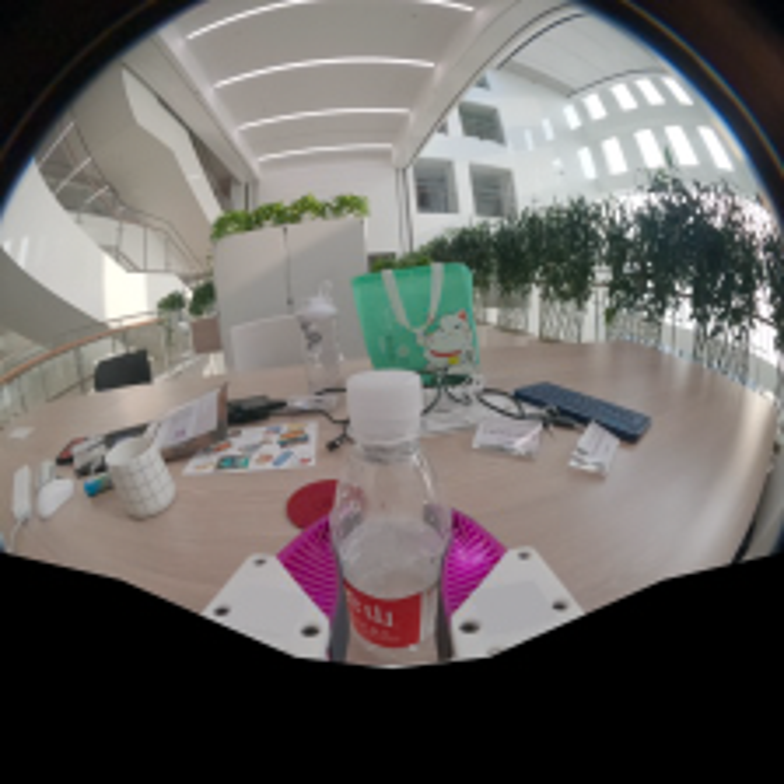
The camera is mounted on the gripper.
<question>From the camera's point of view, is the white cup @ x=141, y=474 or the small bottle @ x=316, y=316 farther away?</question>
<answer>The small bottle</answer>
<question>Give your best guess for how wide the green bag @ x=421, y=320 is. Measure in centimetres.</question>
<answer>22.4 cm</answer>
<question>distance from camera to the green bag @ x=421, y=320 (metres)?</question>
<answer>0.603 m</answer>
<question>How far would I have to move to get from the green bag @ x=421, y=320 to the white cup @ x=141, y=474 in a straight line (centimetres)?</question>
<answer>54.8 cm</answer>
